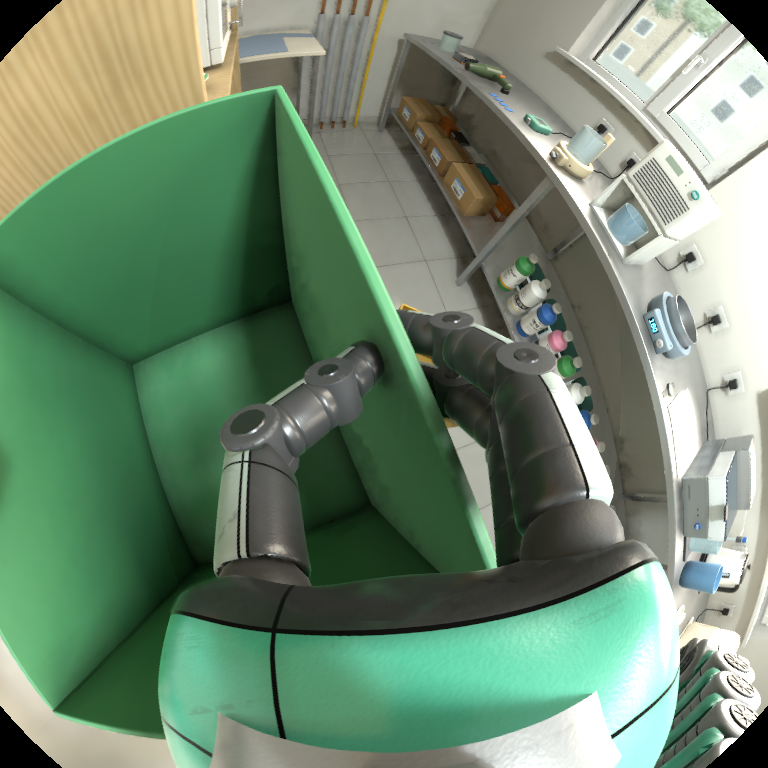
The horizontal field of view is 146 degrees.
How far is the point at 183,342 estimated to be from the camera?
15.39 inches

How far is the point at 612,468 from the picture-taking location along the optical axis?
1193mm

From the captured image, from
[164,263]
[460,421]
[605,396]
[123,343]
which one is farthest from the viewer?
[605,396]

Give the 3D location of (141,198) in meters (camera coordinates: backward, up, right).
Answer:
(-0.149, 0.144, -0.188)

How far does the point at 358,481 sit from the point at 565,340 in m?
0.957

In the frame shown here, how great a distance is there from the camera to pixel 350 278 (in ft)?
0.394

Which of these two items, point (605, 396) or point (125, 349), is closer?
point (125, 349)

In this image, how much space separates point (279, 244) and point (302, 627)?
34.7cm

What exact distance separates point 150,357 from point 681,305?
4.289 ft

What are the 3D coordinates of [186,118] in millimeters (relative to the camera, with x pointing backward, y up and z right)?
(-111, 173, -129)

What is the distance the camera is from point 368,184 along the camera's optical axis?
4.808ft

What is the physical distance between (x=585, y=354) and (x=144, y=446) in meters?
1.669

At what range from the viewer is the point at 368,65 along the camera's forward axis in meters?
1.067

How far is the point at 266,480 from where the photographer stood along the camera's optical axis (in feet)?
0.217

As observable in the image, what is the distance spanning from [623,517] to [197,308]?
193.7 cm

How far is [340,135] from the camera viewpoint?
5.013ft

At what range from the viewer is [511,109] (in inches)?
29.13

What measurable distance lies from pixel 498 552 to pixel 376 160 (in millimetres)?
2054

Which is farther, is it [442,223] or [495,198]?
[442,223]

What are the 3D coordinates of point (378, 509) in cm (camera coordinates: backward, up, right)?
(-35.1, -15.5, -0.7)

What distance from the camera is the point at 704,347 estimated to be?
2.254 feet

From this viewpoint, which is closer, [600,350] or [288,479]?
[288,479]

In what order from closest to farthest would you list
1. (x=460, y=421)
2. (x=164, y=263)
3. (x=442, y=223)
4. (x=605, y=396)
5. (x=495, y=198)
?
(x=460, y=421) < (x=164, y=263) < (x=495, y=198) < (x=605, y=396) < (x=442, y=223)
